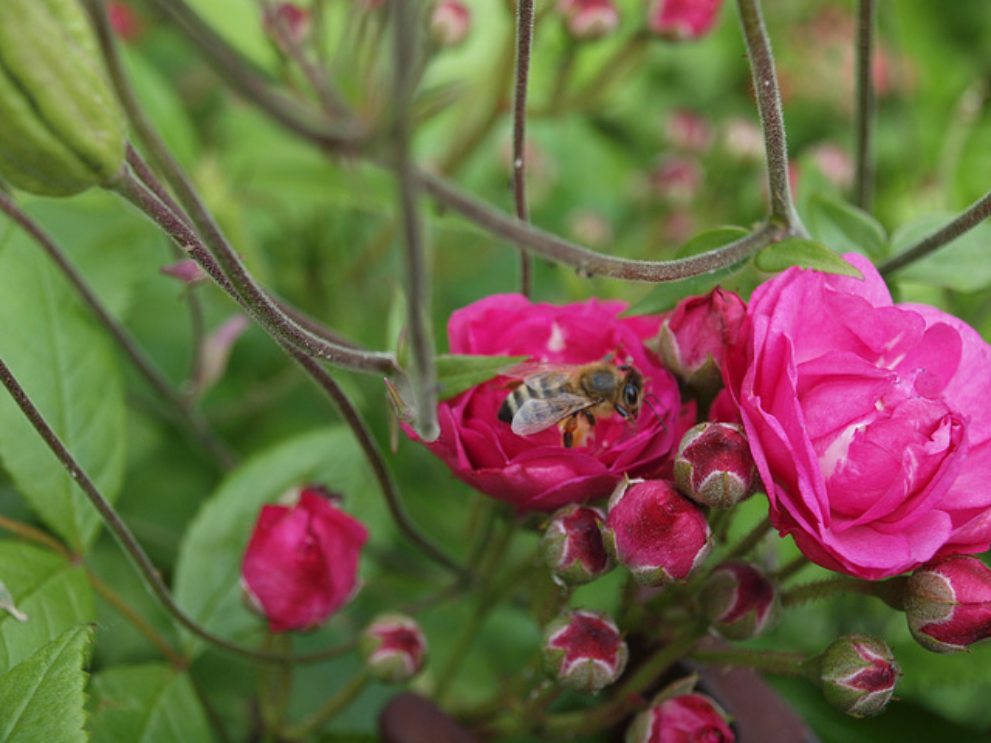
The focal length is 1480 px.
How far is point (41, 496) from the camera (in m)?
0.15
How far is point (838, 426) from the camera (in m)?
0.13
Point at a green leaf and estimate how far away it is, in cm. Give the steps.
Location: (240, 516)
Endpoints: (183, 607), (335, 427)
Apparent span = sqrt((335 - 183)^2 + (607 - 427)^2) = 236 px
Real span ≈ 2.6 cm
Depth = focal length * real span / apparent span = 1480 * 2.6 / 236 = 16.3 cm
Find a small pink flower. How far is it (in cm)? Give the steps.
Location: (545, 449)
Endpoints: (409, 431), (678, 403)
Apparent span = sqrt((678 - 409)^2 + (431 - 403)^2) = 270 px
Real span ≈ 2.5 cm
Depth = focal length * real span / apparent span = 1480 * 2.5 / 270 = 13.7 cm
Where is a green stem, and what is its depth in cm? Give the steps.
Location: (756, 661)
Endpoints: (689, 653), (813, 669)
Apparent span = sqrt((813 - 689)^2 + (669 - 653)^2) = 125 px
Real span ≈ 1.2 cm
Depth = focal length * real span / apparent span = 1480 * 1.2 / 125 = 14.2 cm
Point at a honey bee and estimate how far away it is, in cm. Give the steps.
Location: (572, 397)
Endpoints: (499, 407), (643, 386)
Apparent span = sqrt((643 - 499)^2 + (407 - 386)^2) = 146 px
Real span ≈ 1.4 cm
Depth = focal length * real span / apparent span = 1480 * 1.4 / 146 = 14.2 cm
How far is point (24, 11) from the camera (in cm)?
10.8
